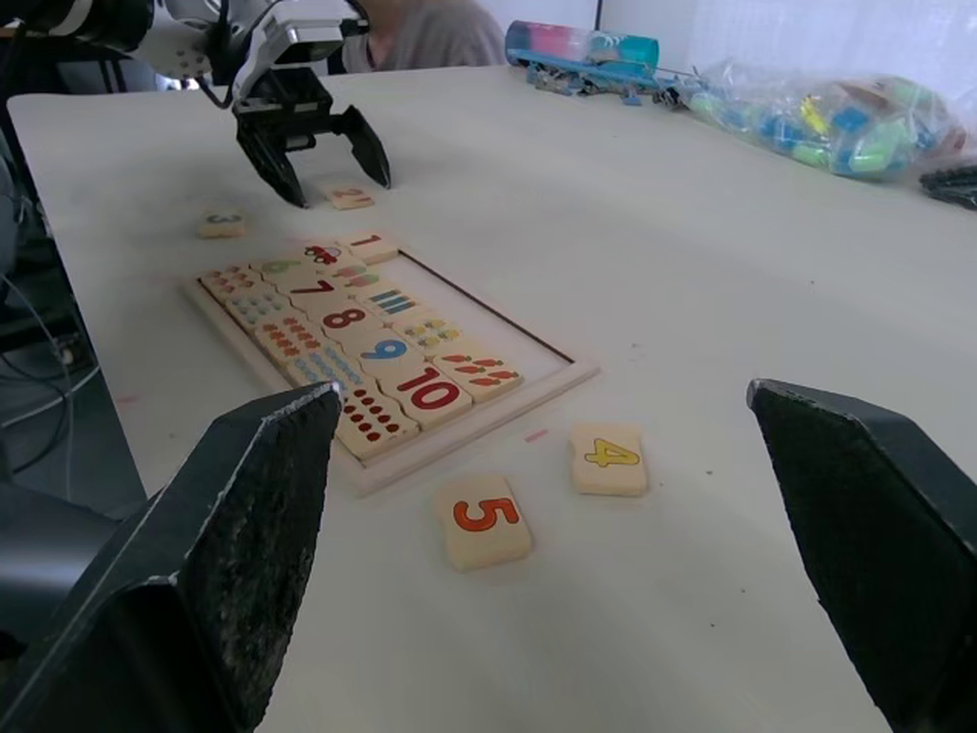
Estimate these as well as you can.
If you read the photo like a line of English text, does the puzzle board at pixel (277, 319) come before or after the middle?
before
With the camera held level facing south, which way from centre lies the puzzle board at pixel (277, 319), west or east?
east
